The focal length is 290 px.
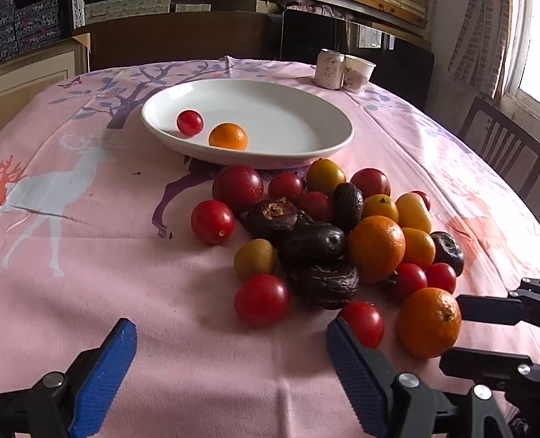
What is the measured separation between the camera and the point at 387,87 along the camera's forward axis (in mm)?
1390

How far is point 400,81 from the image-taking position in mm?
1377

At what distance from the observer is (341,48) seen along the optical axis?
3.950ft

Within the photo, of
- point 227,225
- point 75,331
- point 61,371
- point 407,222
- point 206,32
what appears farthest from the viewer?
point 206,32

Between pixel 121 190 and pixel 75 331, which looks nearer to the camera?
pixel 75 331

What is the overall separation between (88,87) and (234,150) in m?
0.49

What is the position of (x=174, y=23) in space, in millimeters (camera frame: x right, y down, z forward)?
(-382, -893, 1007)

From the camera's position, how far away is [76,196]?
0.22 meters

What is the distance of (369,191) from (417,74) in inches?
63.29

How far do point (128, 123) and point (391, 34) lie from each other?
5.164 ft

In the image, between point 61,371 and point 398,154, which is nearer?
point 61,371

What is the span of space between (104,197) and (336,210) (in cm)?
19.9

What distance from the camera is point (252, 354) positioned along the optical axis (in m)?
0.14

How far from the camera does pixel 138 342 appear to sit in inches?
5.34

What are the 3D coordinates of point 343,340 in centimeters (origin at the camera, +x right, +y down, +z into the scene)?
(2.9, 4.5, 9.8)

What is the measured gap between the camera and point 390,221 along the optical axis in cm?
18.7

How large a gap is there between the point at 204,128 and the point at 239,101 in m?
0.11

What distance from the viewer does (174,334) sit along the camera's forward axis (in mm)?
144

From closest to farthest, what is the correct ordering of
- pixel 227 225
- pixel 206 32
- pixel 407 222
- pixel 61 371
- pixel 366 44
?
pixel 61 371 → pixel 227 225 → pixel 407 222 → pixel 206 32 → pixel 366 44

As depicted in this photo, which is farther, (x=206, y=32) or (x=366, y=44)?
(x=366, y=44)

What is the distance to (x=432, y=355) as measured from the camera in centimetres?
13.9

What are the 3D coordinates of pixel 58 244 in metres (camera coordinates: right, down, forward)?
(-0.160, 0.016, 0.174)

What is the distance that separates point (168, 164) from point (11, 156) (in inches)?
9.00
